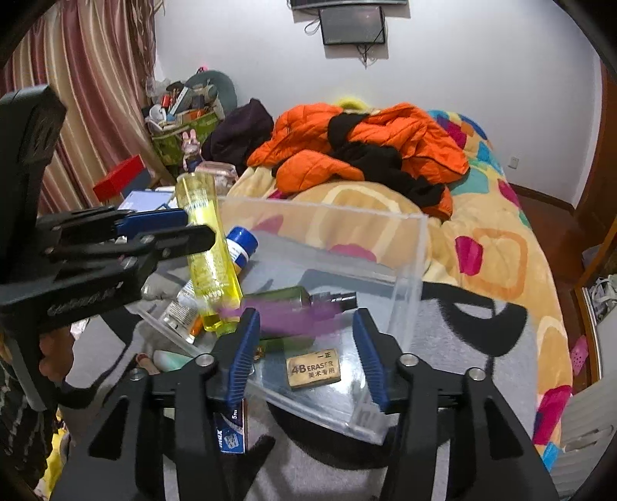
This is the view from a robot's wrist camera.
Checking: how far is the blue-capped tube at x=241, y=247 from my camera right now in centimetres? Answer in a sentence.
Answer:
The blue-capped tube at x=241, y=247 sits 25 centimeters from the camera.
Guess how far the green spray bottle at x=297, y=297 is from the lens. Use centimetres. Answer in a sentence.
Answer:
The range from the camera to the green spray bottle at x=297, y=297 is 18 centimeters.
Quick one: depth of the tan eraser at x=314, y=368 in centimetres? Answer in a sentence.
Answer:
The range from the camera to the tan eraser at x=314, y=368 is 17 centimeters.
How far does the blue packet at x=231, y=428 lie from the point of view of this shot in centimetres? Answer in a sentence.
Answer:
The distance between the lens and the blue packet at x=231, y=428 is 14 centimeters.
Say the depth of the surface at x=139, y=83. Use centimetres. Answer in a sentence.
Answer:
The image puts the surface at x=139, y=83 at a depth of 124 centimeters.
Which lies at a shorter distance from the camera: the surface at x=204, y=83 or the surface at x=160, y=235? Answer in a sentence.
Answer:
Weighing the surface at x=204, y=83 against the surface at x=160, y=235 for camera distance, the nearer is the surface at x=160, y=235.
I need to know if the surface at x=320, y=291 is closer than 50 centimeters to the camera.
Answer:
yes
